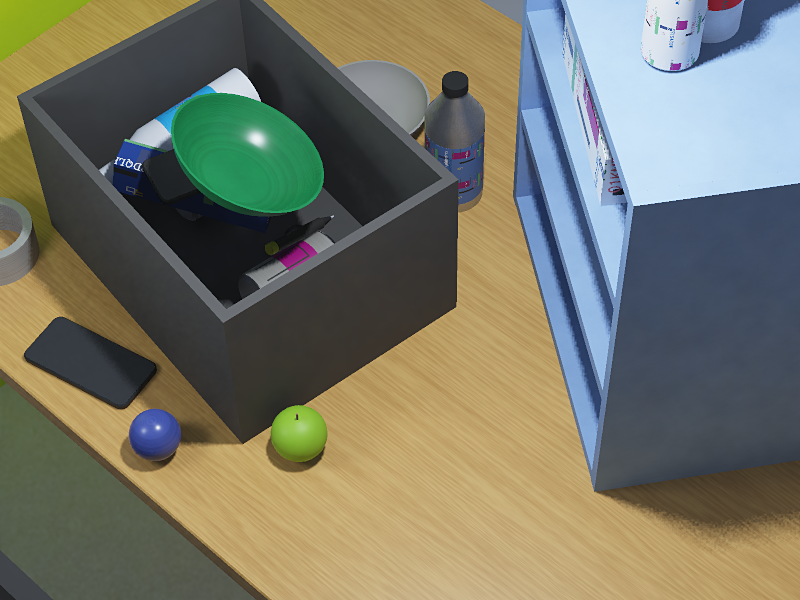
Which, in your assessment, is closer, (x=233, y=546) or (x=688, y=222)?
(x=688, y=222)

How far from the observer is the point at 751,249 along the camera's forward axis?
1.546 m

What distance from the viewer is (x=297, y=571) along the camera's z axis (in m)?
1.785

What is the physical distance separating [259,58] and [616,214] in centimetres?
58.2

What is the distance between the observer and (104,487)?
8.596 feet

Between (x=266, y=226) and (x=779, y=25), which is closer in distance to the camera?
(x=779, y=25)

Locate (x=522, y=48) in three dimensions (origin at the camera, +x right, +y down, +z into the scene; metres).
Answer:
(0.134, -0.274, 1.887)

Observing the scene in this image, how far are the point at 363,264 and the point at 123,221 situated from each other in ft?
0.838

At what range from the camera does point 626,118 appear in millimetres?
1533

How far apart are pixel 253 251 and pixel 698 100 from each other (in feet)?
2.213

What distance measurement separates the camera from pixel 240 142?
1918 mm

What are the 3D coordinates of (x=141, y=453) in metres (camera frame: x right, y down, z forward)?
(-0.275, 0.163, 1.839)

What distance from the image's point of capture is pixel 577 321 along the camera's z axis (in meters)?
1.956

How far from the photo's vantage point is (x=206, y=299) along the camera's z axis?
67.92 inches

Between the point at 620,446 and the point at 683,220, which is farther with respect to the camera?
the point at 620,446

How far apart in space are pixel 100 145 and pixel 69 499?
772mm

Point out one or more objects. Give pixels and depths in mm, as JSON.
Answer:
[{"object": "phone", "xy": [90, 362], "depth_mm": 1941}, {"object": "ball", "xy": [154, 434], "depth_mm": 1829}]

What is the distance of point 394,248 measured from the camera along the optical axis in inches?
71.77
